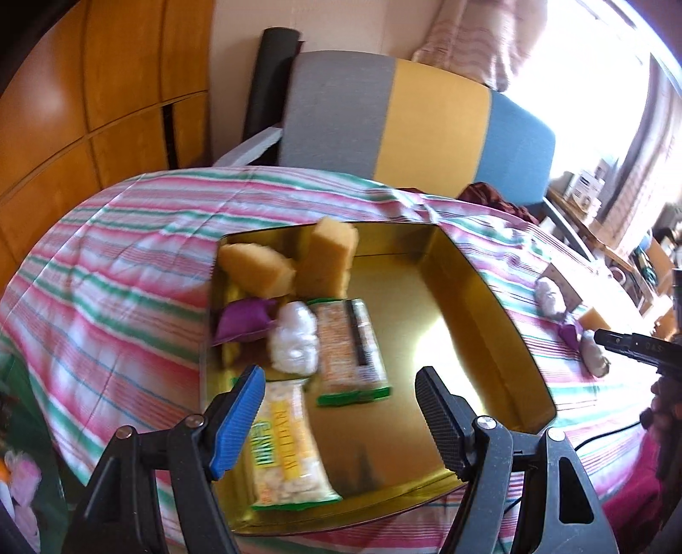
open gripper how much for the wad?
[a] 0.041 m
[b] 0.025 m
Answer: a
Which is farther away in this picture, the pouch or the tin?
[a] the pouch
[b] the tin
Answer: b
Please tell me whether the bedspread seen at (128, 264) or the chair is farther from the camera.
[a] the bedspread
[b] the chair
Answer: b
So how far away from us is the wad in this picture?
[a] 0.203 m
[b] 0.957 m
[c] 0.440 m
[d] 2.081 m
Answer: a
